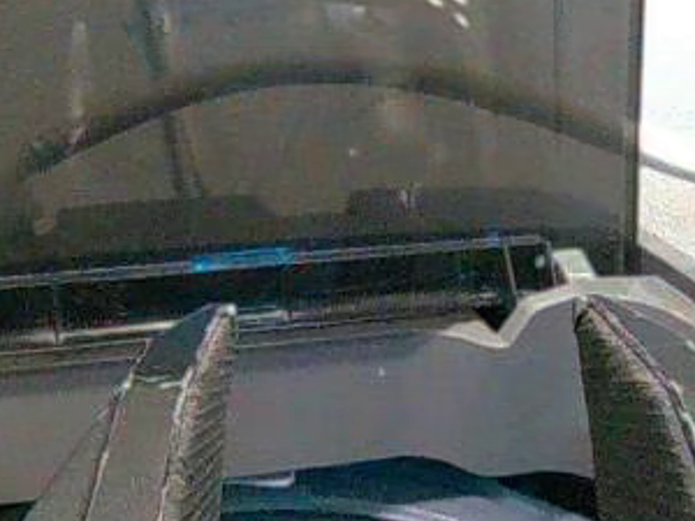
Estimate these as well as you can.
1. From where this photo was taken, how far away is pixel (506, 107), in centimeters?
Approximately 41.1 cm.
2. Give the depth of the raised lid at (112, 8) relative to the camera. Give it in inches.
14.2 in, roughly.
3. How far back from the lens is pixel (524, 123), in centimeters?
I'd estimate 41.5 cm.
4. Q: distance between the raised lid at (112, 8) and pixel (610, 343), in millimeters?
About 309 mm, straight-line.
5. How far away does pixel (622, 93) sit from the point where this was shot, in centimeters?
It's 41.6 cm away.
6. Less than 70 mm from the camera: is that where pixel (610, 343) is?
Nope.
